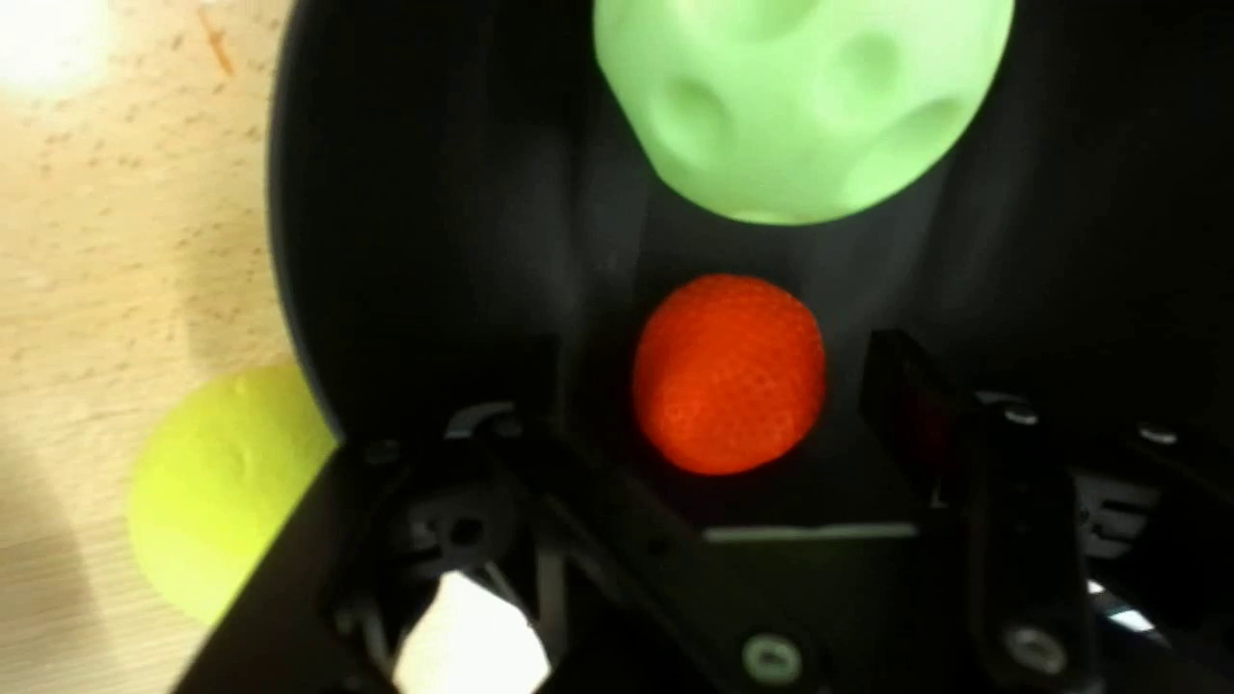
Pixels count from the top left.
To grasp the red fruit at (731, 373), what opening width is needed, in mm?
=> Roughly 42 millimeters
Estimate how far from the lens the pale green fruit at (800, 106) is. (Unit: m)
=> Roughly 0.095 meters
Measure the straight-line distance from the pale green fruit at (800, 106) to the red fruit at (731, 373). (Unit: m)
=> Roughly 0.059 meters
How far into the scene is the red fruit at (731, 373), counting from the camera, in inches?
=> Roughly 5.6 inches
